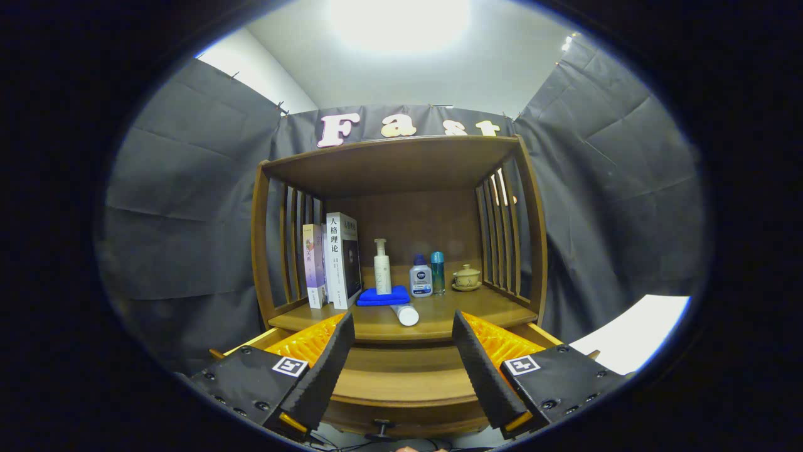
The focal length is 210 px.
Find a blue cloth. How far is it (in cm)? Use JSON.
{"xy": [397, 297], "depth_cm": 48.2}
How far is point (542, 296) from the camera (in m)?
0.29
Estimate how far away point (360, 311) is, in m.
0.42
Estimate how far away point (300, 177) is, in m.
0.43
